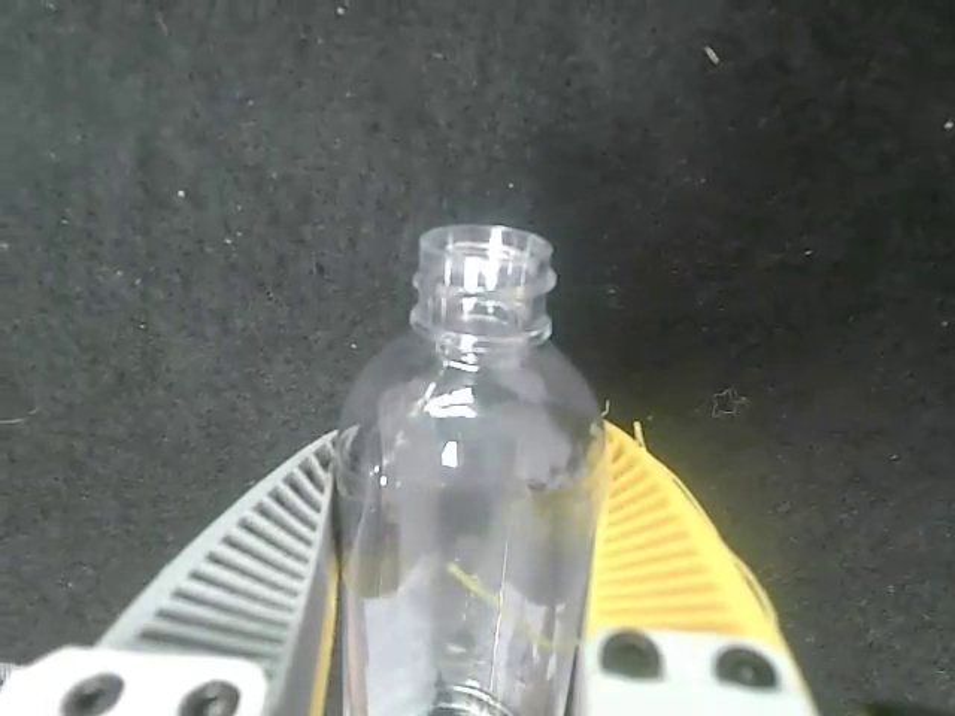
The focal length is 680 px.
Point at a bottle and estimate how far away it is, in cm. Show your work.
Position in the image: (472, 473)
Edges: (336, 470), (605, 470)
Apparent size = 605 - 336 = 269 px
Real size: about 4.3 cm
Distance from the camera = focal length * real size / apparent size = 680 * 4.3 / 269 = 10.9 cm
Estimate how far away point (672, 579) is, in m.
0.09
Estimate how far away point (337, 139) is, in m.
0.12
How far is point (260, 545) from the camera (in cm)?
9.6
